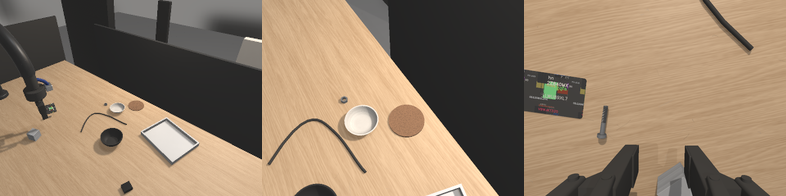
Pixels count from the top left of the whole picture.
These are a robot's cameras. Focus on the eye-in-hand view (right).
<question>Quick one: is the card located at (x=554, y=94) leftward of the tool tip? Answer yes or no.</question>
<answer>yes</answer>
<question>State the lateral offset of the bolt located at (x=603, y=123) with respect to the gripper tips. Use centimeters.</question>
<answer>Best guess: 7.6 cm to the left.</answer>
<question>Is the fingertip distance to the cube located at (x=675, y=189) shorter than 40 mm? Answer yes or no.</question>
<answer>no</answer>
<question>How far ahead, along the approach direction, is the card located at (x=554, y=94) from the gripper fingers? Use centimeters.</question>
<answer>About 8.2 cm along the axis.</answer>
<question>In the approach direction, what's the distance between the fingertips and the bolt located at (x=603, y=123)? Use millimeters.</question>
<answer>About 74 mm.</answer>
